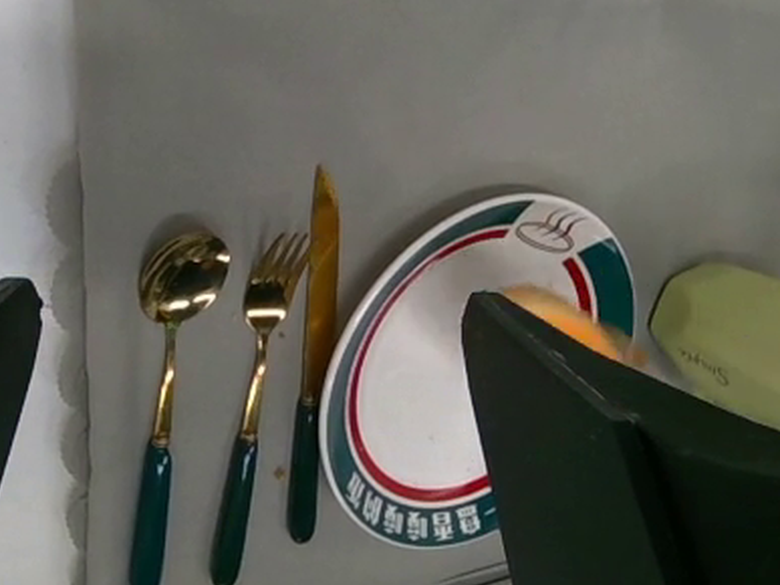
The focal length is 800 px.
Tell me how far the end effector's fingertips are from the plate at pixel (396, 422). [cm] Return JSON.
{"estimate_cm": 28}

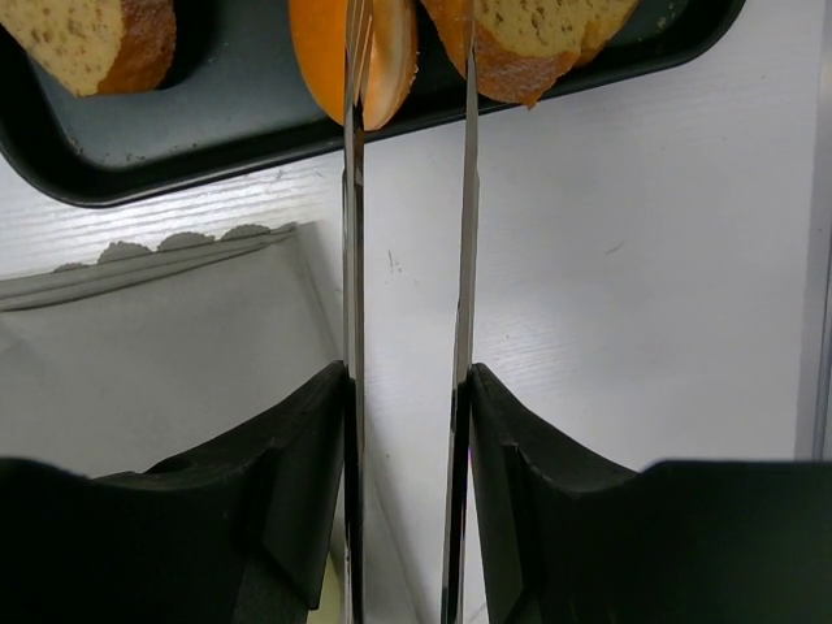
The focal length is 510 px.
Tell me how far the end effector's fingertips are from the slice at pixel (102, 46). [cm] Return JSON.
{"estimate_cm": 18}

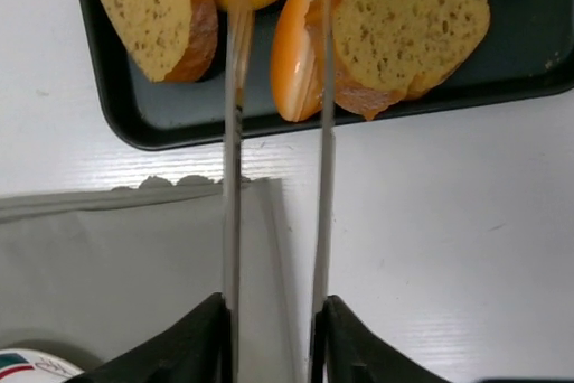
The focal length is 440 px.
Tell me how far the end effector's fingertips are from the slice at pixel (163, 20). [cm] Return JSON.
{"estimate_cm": 22}

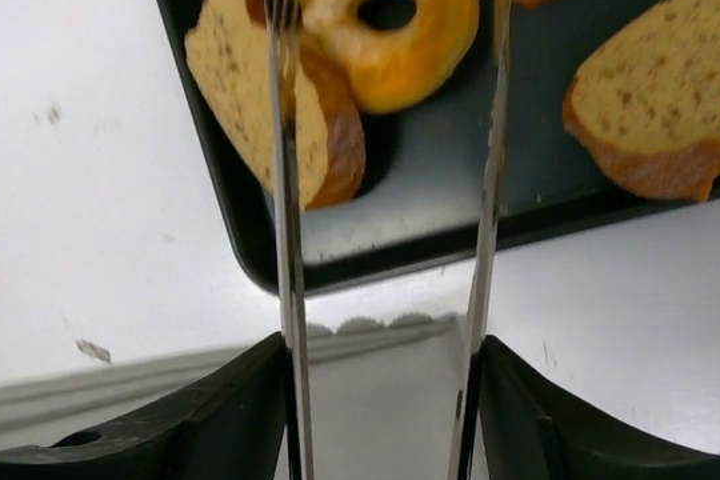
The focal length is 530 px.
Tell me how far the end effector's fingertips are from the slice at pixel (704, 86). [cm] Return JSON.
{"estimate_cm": 17}

